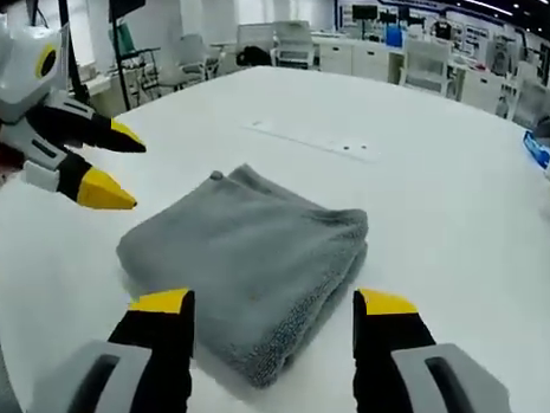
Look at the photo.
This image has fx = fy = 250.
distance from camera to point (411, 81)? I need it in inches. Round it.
about 79 in

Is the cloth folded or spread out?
The cloth is folded.

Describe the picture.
A folded grey cloth lies on a white table between yellow-tipped black gripper fingers, with another similar gripper at the left and office chairs and desks in the background.

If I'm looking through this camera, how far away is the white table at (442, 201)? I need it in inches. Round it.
about 11 in

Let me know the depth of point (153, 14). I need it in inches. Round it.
about 130 in

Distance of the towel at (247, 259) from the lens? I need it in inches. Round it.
about 8 in

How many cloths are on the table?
There is one cloth on the table.

